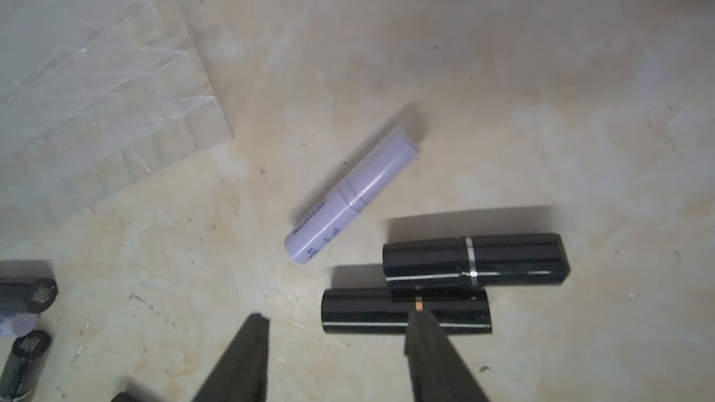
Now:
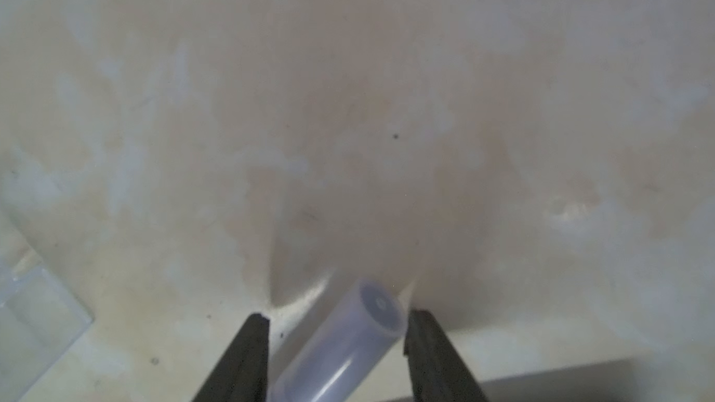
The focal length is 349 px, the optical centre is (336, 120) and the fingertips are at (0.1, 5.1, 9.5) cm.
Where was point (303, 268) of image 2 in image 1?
[367, 120]
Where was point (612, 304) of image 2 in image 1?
[542, 167]
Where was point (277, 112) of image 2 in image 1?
[373, 25]
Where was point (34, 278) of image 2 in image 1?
[206, 103]
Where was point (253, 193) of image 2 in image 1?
[349, 69]
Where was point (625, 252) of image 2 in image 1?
[551, 134]
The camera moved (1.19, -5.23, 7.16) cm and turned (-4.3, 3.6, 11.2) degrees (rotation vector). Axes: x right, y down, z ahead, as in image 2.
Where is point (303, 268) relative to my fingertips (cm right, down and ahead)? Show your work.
In image 1: (367, 120)
Lens distortion: small
Corrected for the turn = (367, 120) rotated by (4.3, -3.6, -11.2) degrees = (342, 90)
Parallax in y = 90 - 268 = -178 px
Pixels from centre = 90 - 120 = -30 px
Depth = (focal length * move down - pixels from centre * move ahead) / parallax = (349 * (-5.23) - (-30) * 7.16) / (-178) = (-1825.27 - (-214.8)) / (-178) = -1610.47 / (-178) = 9.0 cm
Right of the camera ~ -0.9 cm
Down from the camera ~ 3.6 cm
From the fingertips = (right, down, depth) - fingertips = (-0.9, 3.6, 9.0) - (0.1, 5.1, 9.5) = (-1.0, -1.5, -0.5) cm
Would the fingertips close on that exact spot? maybe
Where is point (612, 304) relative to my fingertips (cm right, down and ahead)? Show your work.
In image 1: (542, 167)
Lens distortion: small
Corrected for the turn = (542, 167) rotated by (4.3, -3.6, -11.2) degrees = (515, 102)
Parallax in y = 102 - 304 = -202 px
Pixels from centre = 102 - 120 = -18 px
Depth = (focal length * move down - pixels from centre * move ahead) / parallax = (349 * (-5.23) - (-18) * 7.16) / (-202) = (-1825.27 - (-128.88)) / (-202) = -1696.39 / (-202) = 8.4 cm
Right of the camera ~ 6.7 cm
Down from the camera ~ 4.1 cm
From the fingertips = (right, down, depth) - fingertips = (6.7, 4.1, 8.4) - (0.1, 5.1, 9.5) = (6.6, -1.0, -1.1) cm
Would the fingertips close on that exact spot? no
